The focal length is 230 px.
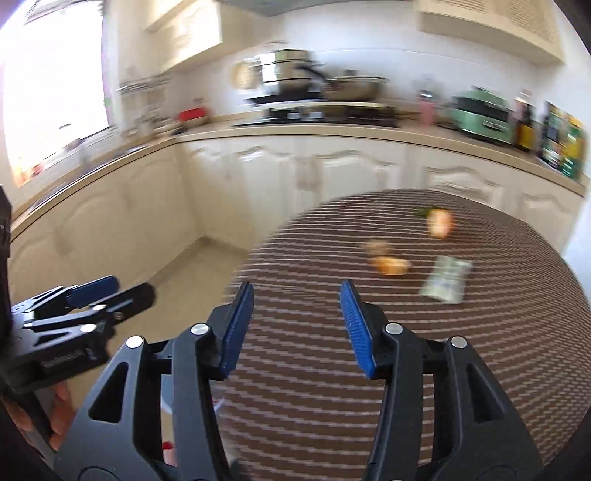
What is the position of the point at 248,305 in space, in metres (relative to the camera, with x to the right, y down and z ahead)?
(-0.022, 0.036, 0.101)

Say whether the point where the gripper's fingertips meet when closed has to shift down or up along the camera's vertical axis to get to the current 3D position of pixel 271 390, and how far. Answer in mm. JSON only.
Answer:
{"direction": "down", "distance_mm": 87}

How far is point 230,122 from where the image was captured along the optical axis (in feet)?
4.330

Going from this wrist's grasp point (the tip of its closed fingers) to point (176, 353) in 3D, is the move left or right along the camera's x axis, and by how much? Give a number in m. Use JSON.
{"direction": "left", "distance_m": 0.041}

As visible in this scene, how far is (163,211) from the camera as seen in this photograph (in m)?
1.150

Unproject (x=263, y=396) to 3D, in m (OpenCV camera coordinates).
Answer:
(-0.025, 0.127, 0.138)

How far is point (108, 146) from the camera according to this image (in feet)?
3.620

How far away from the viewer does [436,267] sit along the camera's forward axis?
0.233 metres

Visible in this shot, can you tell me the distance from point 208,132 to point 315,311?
3.437ft

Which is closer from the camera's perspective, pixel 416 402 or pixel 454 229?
pixel 416 402

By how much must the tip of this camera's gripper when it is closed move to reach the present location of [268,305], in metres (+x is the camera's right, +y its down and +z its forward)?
(-0.028, 0.040, 0.087)

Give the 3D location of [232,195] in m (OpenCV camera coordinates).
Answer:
(-0.330, -0.169, 1.133)

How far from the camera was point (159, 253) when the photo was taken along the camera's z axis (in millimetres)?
1169

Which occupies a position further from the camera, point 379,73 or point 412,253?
point 379,73

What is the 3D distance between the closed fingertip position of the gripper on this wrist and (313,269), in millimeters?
130

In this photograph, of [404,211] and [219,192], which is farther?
[219,192]

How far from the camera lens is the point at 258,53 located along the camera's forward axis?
1174 millimetres

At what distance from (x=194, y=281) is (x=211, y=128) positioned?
87.3 cm

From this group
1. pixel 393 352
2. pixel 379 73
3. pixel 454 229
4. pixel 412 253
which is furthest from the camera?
pixel 379 73

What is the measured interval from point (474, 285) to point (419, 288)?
0.255 feet

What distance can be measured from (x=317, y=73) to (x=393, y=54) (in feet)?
1.900

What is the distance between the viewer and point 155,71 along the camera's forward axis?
1.222m

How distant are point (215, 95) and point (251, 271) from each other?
1752 millimetres

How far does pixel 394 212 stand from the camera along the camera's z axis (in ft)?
1.155

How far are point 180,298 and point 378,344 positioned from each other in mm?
1285

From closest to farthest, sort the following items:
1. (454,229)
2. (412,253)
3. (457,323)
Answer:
(457,323) → (412,253) → (454,229)

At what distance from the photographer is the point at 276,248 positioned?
0.298 m
